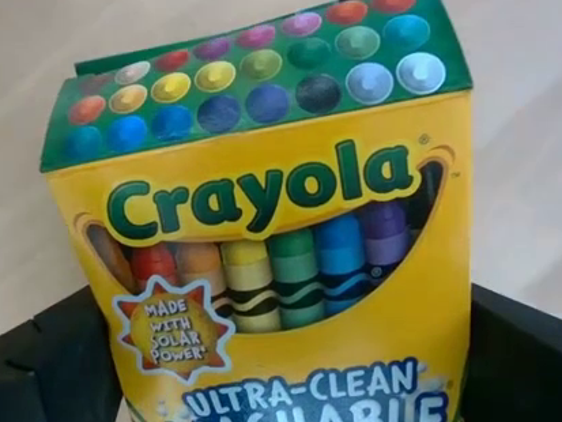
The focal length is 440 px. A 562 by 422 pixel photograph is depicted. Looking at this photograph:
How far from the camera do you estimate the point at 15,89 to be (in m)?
0.11

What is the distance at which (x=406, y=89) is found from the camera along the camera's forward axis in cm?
6.8

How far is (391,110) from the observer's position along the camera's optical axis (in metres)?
0.07

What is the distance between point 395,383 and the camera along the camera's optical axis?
8.1cm

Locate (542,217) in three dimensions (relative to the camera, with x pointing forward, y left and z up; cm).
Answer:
(15.5, -8.6, -0.2)

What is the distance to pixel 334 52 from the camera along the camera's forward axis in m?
0.07

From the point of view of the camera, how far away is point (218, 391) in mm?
79

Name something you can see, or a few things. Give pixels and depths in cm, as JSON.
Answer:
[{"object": "crayon box", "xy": [271, 237], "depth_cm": 7.2}]

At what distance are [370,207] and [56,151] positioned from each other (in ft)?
0.17

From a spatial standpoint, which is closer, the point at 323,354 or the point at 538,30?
the point at 323,354

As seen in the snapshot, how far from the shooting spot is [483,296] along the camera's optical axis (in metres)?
0.09

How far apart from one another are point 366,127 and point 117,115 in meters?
0.04

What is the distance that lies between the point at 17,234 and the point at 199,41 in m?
0.08

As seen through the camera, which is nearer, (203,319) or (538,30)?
(203,319)

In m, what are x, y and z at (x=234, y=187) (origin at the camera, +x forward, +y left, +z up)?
(0.069, 0.007, 0.004)

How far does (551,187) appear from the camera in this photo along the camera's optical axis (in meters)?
0.15
